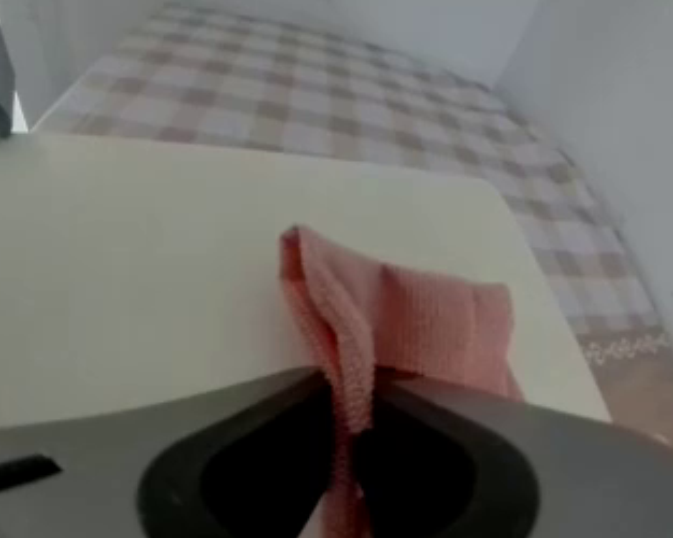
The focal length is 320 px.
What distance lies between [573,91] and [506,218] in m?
0.432

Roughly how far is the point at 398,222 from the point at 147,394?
138 mm

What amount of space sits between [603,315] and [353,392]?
0.960 feet

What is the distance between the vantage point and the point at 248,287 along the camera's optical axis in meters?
0.133

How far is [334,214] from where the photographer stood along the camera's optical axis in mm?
163

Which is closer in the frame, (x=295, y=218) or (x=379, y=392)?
(x=379, y=392)

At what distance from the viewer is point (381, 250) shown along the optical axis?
0.159 meters

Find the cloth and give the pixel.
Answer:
[422,321]

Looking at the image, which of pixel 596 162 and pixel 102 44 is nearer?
pixel 596 162

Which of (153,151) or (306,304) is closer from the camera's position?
(306,304)

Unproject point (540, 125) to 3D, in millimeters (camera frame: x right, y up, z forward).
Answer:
(362, 240, 473)

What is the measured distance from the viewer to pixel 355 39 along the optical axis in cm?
48.9

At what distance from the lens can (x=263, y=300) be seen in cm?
13.2

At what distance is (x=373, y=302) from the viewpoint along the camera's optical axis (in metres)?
0.117

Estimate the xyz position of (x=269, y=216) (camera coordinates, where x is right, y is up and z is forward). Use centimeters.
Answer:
(-3.2, 2.5, 15.4)

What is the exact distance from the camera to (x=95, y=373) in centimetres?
10.1

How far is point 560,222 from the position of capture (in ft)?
1.050

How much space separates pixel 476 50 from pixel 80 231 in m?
0.715
